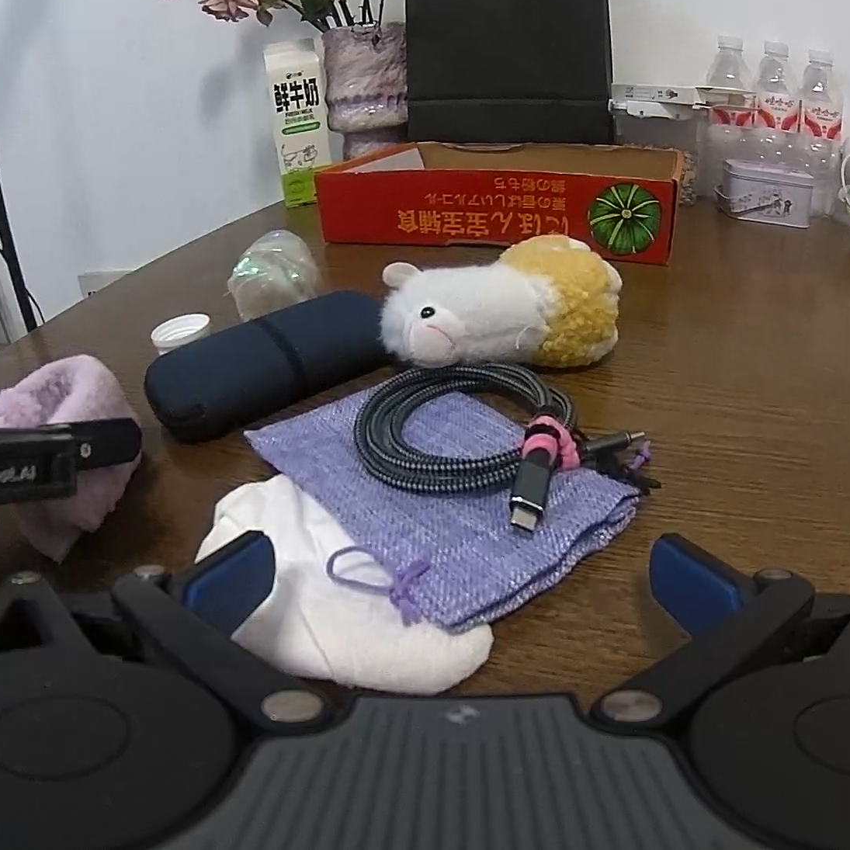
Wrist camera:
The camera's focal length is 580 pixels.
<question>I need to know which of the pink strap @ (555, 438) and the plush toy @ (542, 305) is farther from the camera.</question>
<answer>The plush toy</answer>
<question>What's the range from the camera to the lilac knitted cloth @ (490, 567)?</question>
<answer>171 millimeters</answer>
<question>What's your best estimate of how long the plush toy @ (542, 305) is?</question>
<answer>116 millimeters</answer>
